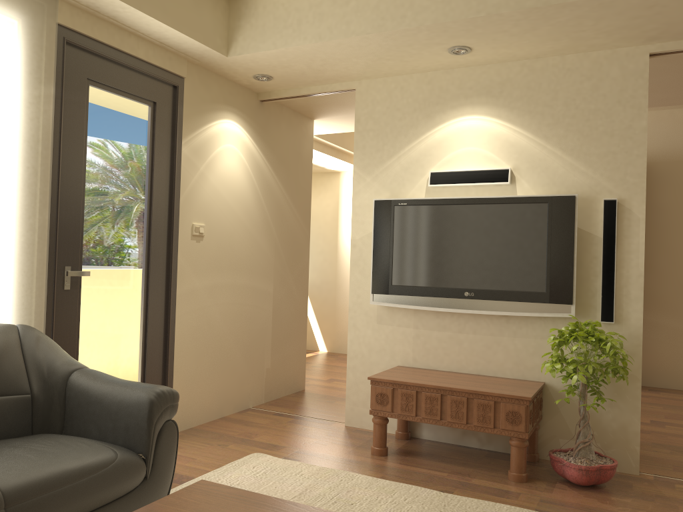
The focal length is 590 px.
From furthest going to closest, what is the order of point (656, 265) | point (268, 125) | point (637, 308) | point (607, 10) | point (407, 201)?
point (656, 265) > point (268, 125) > point (407, 201) > point (637, 308) > point (607, 10)

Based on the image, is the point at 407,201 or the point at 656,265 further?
the point at 656,265

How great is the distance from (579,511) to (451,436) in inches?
46.3

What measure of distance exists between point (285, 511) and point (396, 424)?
263 centimetres

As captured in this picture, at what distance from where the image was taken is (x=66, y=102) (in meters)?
3.30

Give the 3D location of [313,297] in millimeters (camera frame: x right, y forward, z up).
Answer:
(-398, 8314, -586)

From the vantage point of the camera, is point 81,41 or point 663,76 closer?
point 81,41

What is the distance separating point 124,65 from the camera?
12.0 feet

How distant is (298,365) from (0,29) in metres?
3.64

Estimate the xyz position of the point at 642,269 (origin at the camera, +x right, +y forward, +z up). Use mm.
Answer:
(1816, 3567, -82)

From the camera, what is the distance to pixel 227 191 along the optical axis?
4561 mm

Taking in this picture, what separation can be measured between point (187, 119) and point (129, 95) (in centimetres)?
49

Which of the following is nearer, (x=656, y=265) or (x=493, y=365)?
(x=493, y=365)

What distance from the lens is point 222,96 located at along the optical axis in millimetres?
4480

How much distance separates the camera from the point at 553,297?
368 cm

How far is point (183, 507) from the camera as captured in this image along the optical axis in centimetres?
172

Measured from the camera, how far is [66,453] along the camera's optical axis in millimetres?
2243

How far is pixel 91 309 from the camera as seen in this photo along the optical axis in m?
3.52

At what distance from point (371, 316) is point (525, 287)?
1151mm

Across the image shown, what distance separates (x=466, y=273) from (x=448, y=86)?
52.1 inches

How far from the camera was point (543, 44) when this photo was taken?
3.64m

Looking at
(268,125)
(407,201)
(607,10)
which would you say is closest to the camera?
(607,10)

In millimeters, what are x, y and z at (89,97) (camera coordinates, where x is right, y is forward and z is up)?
(-1483, 3474, 934)
